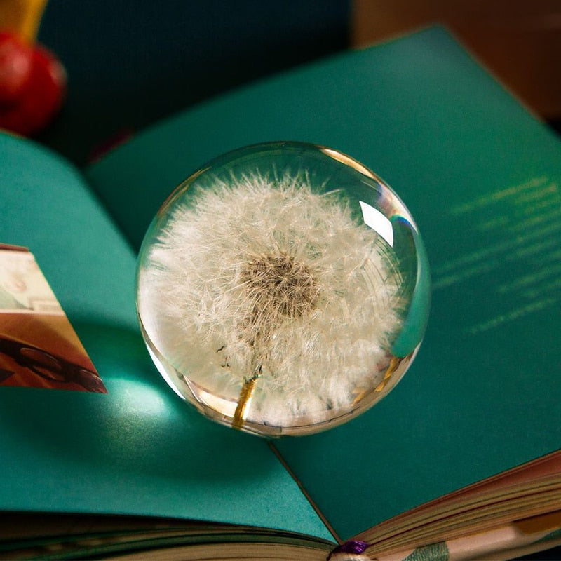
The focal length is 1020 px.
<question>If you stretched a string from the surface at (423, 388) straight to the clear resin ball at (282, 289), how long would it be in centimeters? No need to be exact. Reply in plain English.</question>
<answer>Straight-line distance, the surface at (423, 388) to the clear resin ball at (282, 289): 7 cm.</answer>
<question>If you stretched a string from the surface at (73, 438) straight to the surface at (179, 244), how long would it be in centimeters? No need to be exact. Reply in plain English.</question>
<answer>Straight-line distance, the surface at (73, 438) to the surface at (179, 244): 6 cm.</answer>
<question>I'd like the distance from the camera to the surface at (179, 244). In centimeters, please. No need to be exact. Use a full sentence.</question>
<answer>The camera's distance to the surface at (179, 244) comes out to 26 cm.</answer>
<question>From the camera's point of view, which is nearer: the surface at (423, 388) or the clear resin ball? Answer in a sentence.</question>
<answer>For the surface at (423, 388) versus the clear resin ball, closer to the camera is the clear resin ball.</answer>
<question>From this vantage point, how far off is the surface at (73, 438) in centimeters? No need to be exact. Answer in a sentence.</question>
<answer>Seen from the camera, the surface at (73, 438) lies at a depth of 26 cm.</answer>
